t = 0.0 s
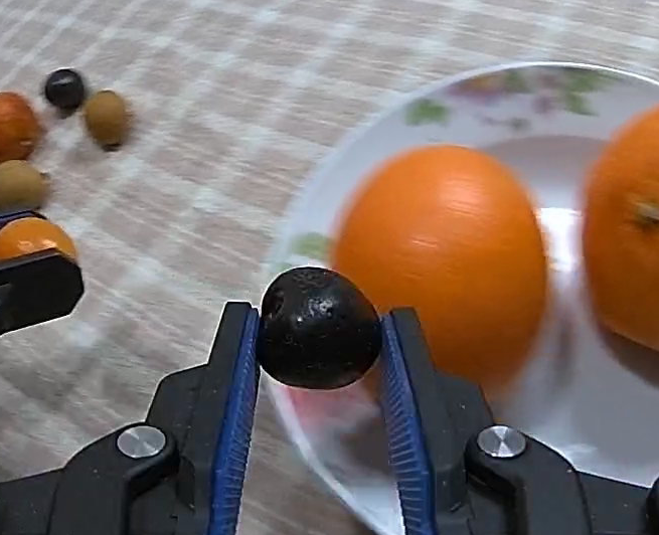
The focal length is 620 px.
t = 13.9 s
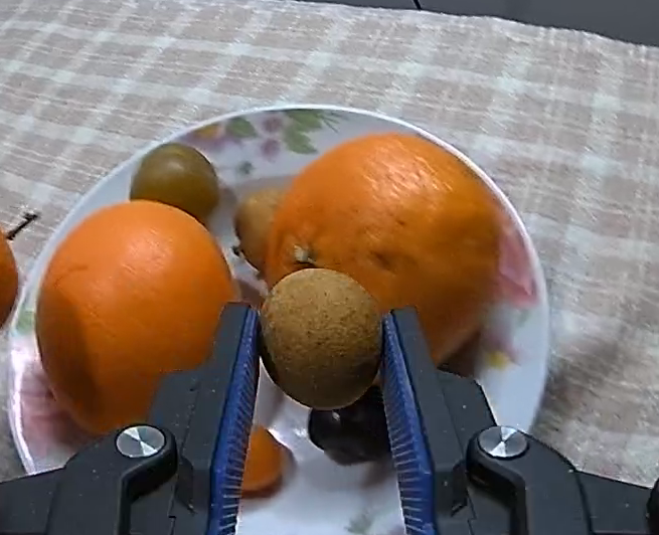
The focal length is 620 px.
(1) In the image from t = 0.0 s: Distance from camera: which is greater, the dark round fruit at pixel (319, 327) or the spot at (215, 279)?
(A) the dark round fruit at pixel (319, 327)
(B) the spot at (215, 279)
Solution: B
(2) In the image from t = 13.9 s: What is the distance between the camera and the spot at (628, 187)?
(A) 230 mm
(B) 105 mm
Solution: A
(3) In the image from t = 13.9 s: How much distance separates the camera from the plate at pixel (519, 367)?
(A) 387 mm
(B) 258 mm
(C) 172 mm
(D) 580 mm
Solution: C
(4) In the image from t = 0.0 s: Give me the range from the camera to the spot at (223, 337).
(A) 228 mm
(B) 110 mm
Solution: B
